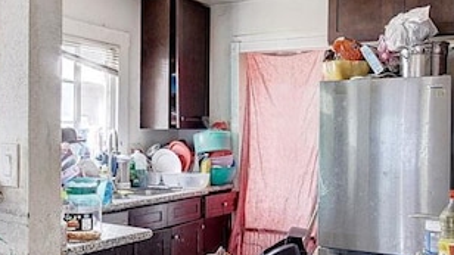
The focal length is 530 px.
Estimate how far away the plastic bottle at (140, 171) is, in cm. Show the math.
Opposite edges: (138, 149), (140, 187)
Physical span ≈ 30.2 cm
Apparent span = √((140 - 138)² + (187 - 149)²) = 38 px
Depth = focal length × physical span / apparent span = 530 × 30.2 / 38 = 421.2 cm
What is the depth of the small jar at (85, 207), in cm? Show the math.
Opposite edges: (83, 178), (83, 230)
Physical span ≈ 21.6 cm
Apparent span = 230 - 178 = 52 px
Depth = focal length × physical span / apparent span = 530 × 21.6 / 52 = 220.2 cm
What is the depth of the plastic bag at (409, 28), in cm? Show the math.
Opposite edges: (381, 39), (432, 20)
Physical span ≈ 31.6 cm
Apparent span = √((432 - 381)² + (39 - 20)²) = 54 px
Depth = focal length × physical span / apparent span = 530 × 31.6 / 54 = 310.1 cm
